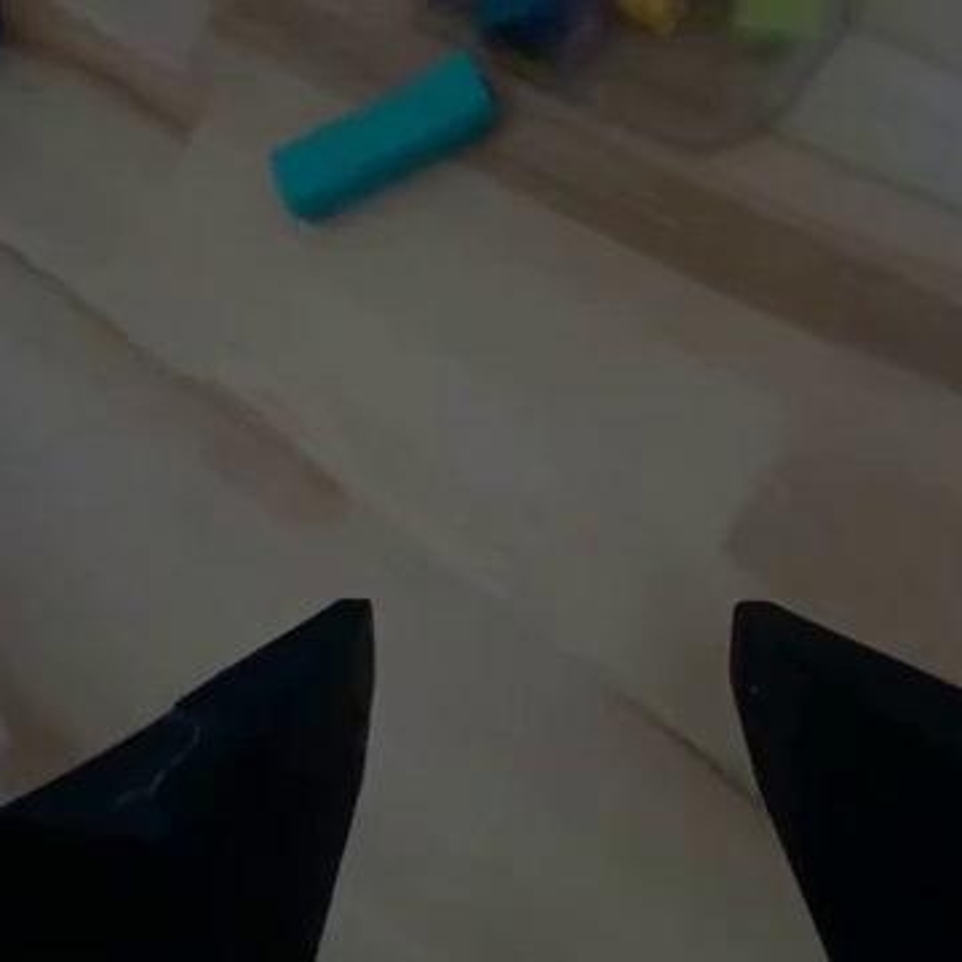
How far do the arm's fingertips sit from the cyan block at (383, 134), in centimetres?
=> 22.2
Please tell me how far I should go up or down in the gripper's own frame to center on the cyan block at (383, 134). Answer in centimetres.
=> up 6.3
